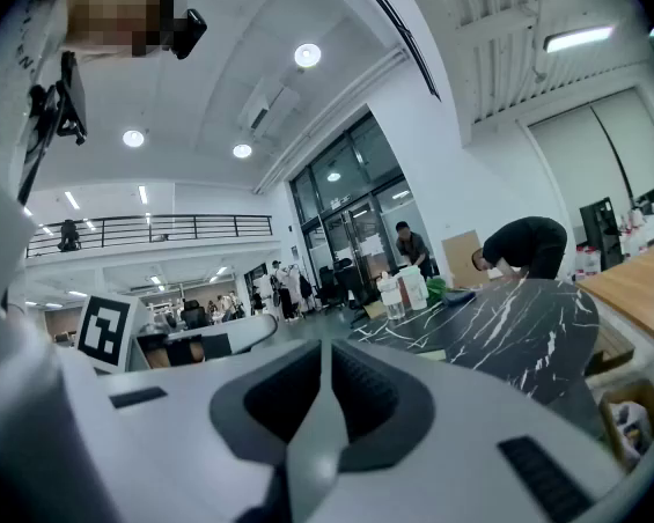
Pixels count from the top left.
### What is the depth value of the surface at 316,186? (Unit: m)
4.972

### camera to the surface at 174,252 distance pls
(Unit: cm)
329.0

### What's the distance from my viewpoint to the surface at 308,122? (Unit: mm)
3751

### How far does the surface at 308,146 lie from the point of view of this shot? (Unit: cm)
436.1

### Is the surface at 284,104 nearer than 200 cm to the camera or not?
No.

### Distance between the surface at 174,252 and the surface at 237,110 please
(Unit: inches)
150.0

